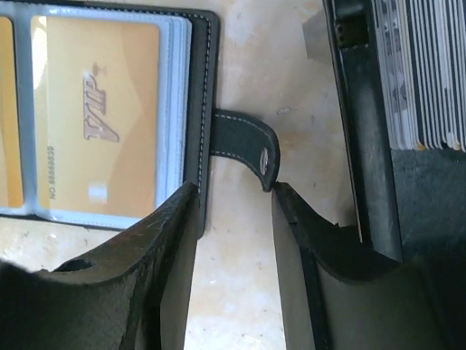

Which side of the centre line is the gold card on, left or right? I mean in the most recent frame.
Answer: Left
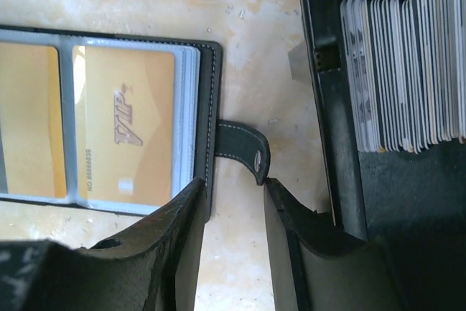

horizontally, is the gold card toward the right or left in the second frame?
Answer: Left
